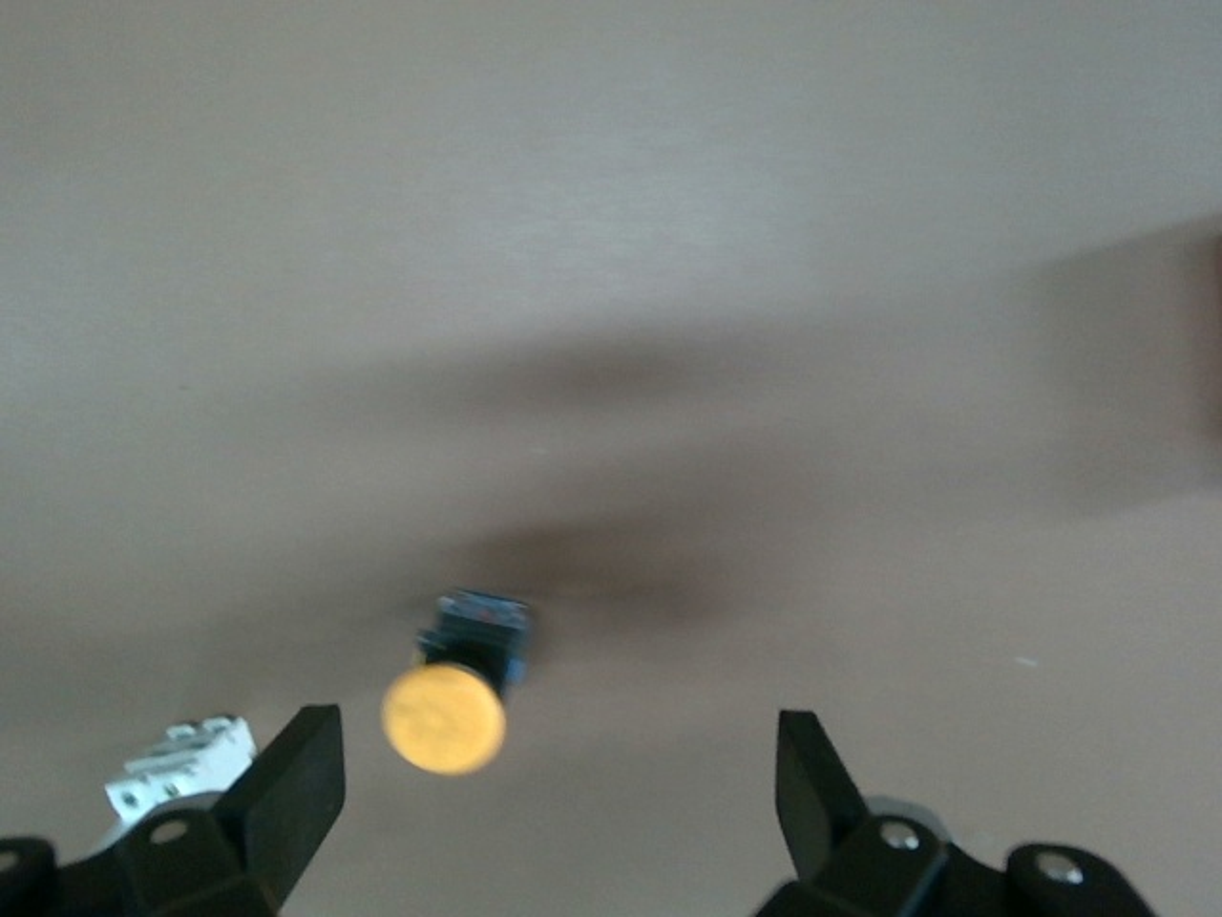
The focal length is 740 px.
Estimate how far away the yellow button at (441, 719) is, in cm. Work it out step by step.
Physical span ≈ 4.1 cm
Endpoints: (382, 719), (505, 719)
Span in the image = 505 - 382 = 123 px
Depth = focal length × physical span / span in the image = 740 × 4.1 / 123 = 24.7 cm
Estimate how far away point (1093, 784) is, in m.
0.344
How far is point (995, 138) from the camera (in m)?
0.283
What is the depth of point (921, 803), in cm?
34.4
